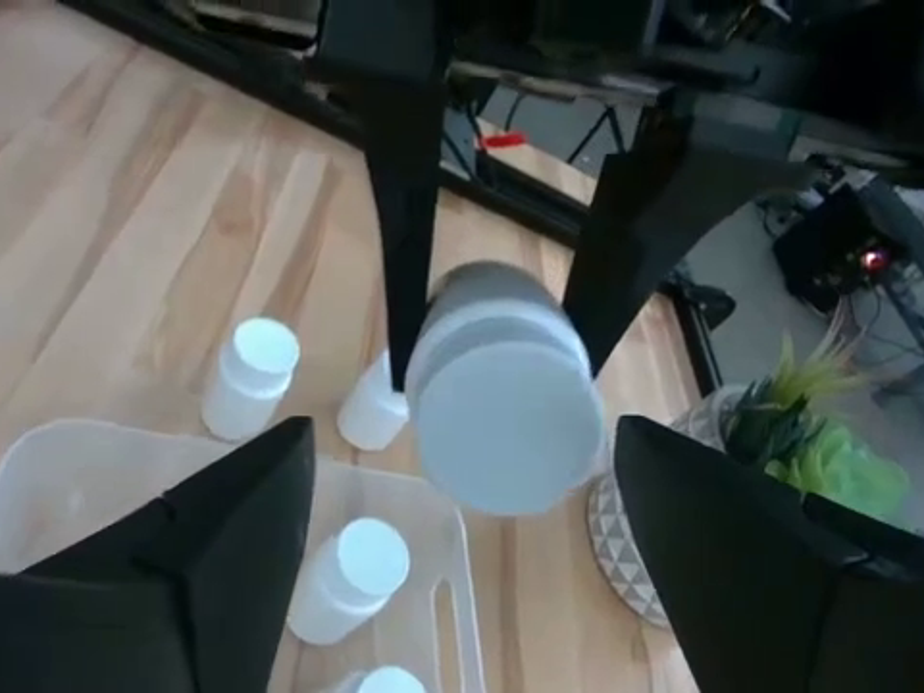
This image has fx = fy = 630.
Is the bottle @ (355,574)'s width bigger than 2.1 cm?
=> Yes.
Can you tell how far the bottle @ (355,574) is from the camera? Give it in centimeters. A rough figure will do. Digits only.
=> 27
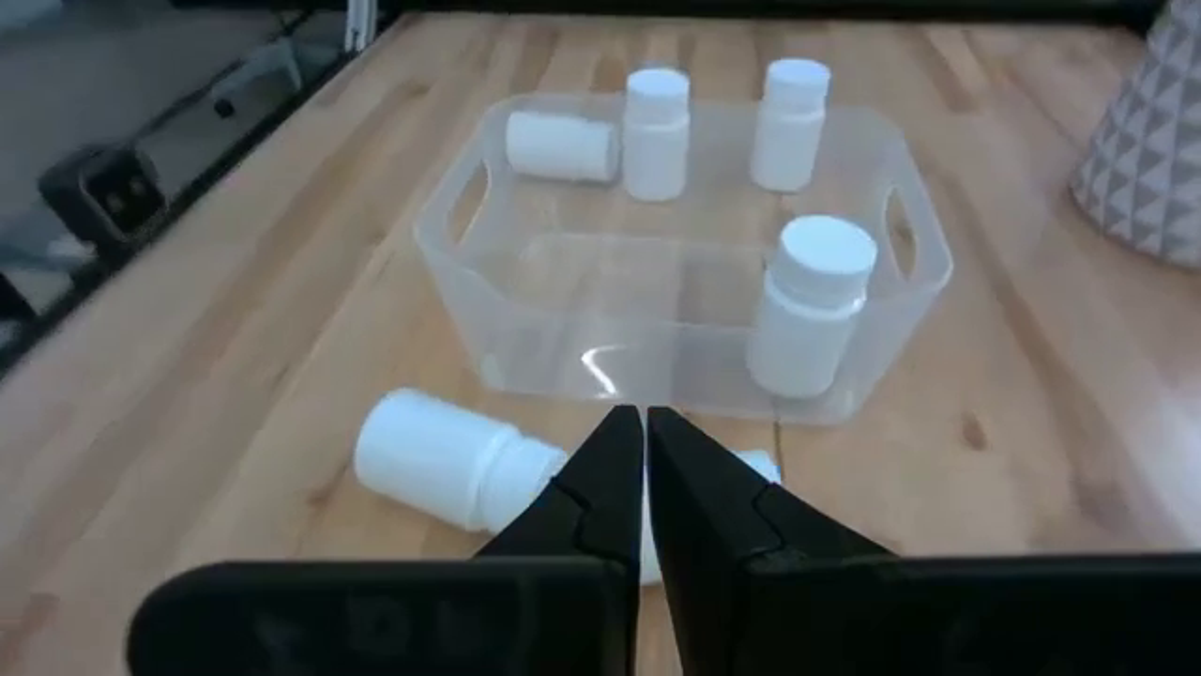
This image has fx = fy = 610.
Is the white cap @ (657,87)'s width bigger than 5 cm?
=> No.
Can you tell how far the white cap @ (657,87) is from the camera? Give it in centimeters. A rough figure will do. Digits only.
=> 35
